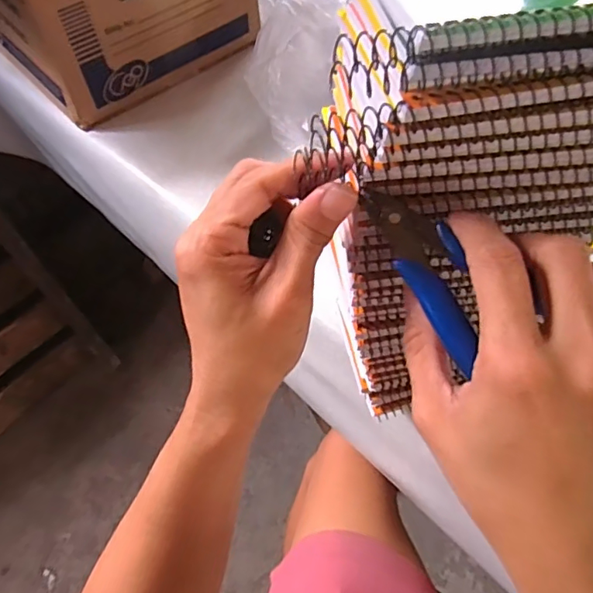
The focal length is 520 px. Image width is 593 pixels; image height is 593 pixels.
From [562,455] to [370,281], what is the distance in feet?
0.405

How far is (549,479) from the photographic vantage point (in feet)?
0.588

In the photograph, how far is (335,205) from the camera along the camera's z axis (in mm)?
204

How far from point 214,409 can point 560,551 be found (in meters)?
0.138

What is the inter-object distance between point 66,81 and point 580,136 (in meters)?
0.528

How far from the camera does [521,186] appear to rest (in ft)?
0.735

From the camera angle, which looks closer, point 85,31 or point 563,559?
point 563,559

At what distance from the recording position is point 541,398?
0.570ft

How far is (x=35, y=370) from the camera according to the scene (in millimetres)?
1252

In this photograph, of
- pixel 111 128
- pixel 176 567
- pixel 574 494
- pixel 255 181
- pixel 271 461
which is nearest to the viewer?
pixel 574 494

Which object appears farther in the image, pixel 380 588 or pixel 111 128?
pixel 111 128

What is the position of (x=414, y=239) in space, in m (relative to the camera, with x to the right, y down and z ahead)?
(0.049, -0.025, 0.214)

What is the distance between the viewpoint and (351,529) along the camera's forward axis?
54.2 cm

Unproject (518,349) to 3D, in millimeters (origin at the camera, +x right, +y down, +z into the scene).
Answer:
(73, 16, 174)

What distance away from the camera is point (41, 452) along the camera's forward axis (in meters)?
1.234

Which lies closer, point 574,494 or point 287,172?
point 574,494

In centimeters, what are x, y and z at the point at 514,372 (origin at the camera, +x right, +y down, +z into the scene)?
(7.1, 2.4, 17.4)

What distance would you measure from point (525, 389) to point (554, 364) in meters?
0.013

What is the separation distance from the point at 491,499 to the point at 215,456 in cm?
11.6

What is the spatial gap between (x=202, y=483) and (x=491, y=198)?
0.185 meters

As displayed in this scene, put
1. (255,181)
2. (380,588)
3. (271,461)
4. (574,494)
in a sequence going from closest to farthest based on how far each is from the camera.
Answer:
(574,494) → (255,181) → (380,588) → (271,461)

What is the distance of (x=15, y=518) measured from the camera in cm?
118.3

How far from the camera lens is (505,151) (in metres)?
0.204
